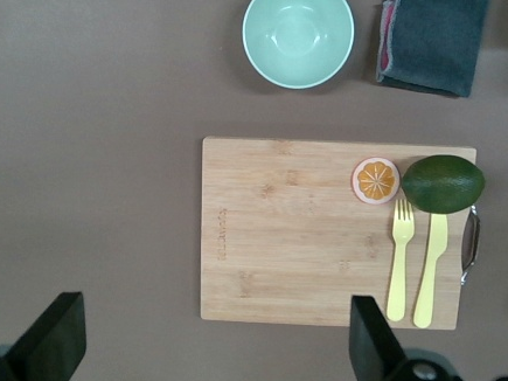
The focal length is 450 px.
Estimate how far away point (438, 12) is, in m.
0.510
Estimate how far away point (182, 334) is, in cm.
59.8
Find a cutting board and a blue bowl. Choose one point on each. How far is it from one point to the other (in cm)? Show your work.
Cutting board: at (291, 242), depth ~ 56.1 cm
Blue bowl: at (299, 29), depth ~ 51.9 cm
Gap in the image plane ~ 25.4 cm
Depth gap = 56.1 - 51.9 = 4.2 cm
Distance = sqrt(gap in the image plane**2 + depth gap**2) = sqrt(25.4**2 + 4.2**2) = 25.7 cm
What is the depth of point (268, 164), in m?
0.548
